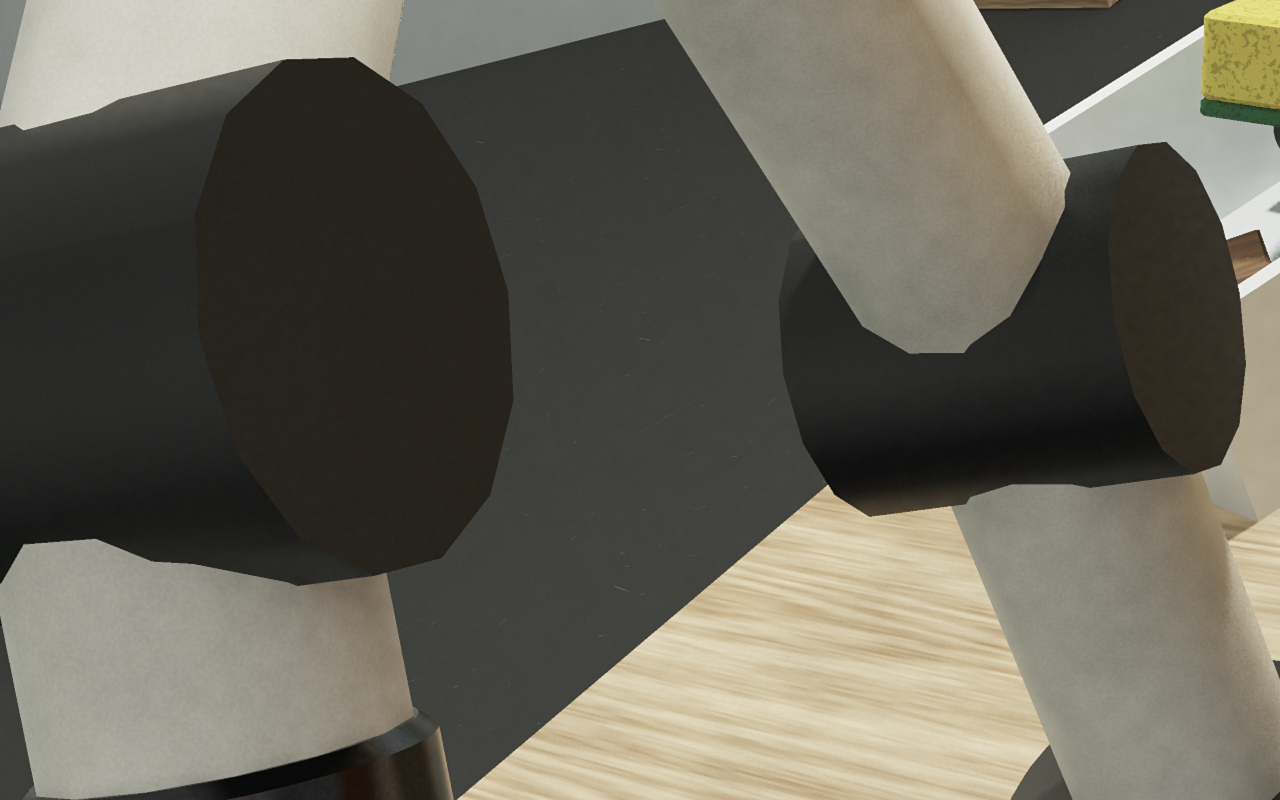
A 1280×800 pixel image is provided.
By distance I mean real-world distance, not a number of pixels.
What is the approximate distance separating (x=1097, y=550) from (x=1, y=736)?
2401 millimetres

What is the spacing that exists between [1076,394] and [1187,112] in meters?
0.493

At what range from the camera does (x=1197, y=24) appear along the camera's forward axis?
3.492 meters

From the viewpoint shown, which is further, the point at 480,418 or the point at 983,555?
the point at 983,555

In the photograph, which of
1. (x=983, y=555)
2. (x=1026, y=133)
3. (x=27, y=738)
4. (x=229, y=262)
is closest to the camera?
(x=229, y=262)

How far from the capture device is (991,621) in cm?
110.8

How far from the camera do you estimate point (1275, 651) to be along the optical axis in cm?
102.5

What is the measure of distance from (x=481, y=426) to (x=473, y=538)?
253.7cm

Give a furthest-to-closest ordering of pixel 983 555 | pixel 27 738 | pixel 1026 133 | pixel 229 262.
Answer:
pixel 983 555, pixel 1026 133, pixel 27 738, pixel 229 262

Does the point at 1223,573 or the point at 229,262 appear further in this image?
the point at 1223,573

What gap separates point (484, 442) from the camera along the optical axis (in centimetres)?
56.4

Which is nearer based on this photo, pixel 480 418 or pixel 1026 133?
pixel 480 418

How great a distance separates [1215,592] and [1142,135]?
1.418 ft

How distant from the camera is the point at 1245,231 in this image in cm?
128.4

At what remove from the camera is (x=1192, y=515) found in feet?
2.841

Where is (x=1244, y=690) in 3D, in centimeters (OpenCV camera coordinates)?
(16.3, 7.8, 88.6)

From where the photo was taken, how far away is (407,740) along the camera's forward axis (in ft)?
1.813

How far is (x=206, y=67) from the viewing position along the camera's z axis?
1.808ft

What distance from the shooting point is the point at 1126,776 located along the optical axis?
0.889 meters

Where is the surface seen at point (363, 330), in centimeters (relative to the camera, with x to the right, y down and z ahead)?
(-4.5, -1.1, 53.9)

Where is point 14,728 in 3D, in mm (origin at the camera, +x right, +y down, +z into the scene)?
(-597, 314, 3130)

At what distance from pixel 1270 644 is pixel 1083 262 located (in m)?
0.261

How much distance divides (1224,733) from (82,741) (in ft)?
1.396
